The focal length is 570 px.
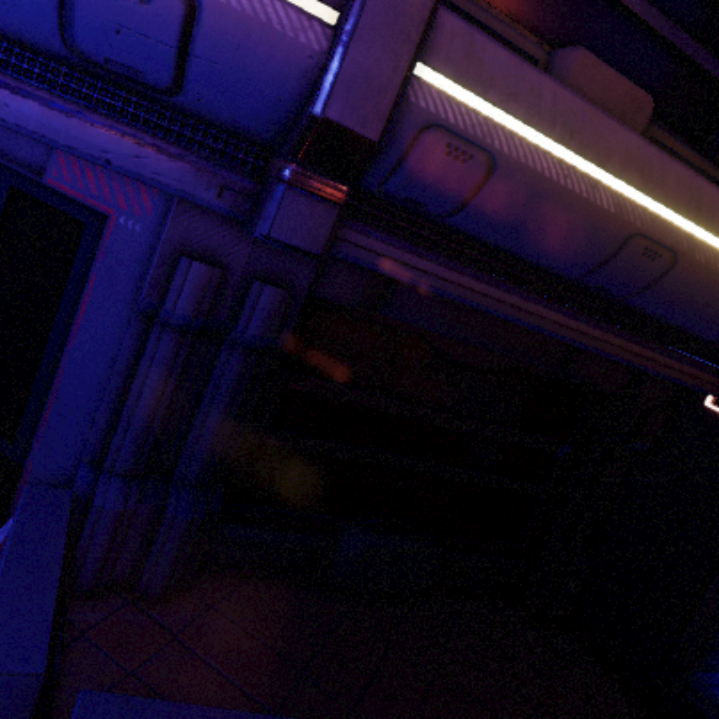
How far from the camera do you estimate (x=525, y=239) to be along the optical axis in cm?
404

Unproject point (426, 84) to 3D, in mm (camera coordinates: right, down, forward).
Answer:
(393, -1625, 3197)

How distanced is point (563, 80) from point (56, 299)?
4423mm

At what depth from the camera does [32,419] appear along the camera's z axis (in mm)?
4589

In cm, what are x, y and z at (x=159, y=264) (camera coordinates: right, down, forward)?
(-133, -66, 377)

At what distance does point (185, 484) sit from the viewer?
14.8 feet

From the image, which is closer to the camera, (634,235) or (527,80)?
(527,80)

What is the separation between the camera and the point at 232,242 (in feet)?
12.7

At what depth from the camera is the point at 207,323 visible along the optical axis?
410 centimetres

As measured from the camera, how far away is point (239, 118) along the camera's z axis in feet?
10.3

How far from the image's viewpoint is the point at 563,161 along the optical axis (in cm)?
372

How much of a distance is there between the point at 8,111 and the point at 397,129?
2.18 metres

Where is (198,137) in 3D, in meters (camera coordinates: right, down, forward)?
(-0.96, -1.34, 3.30)

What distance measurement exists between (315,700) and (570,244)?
379cm

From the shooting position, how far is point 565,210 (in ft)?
12.7

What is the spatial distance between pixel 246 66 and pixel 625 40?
12.7 ft

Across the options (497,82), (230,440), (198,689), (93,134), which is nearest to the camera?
(93,134)

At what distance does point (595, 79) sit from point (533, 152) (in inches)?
62.1

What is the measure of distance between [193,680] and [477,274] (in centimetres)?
346

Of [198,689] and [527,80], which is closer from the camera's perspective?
[527,80]

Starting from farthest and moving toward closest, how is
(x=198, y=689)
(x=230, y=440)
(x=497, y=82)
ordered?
1. (x=230, y=440)
2. (x=198, y=689)
3. (x=497, y=82)

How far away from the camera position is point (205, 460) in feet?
14.7

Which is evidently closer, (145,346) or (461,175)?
(461,175)
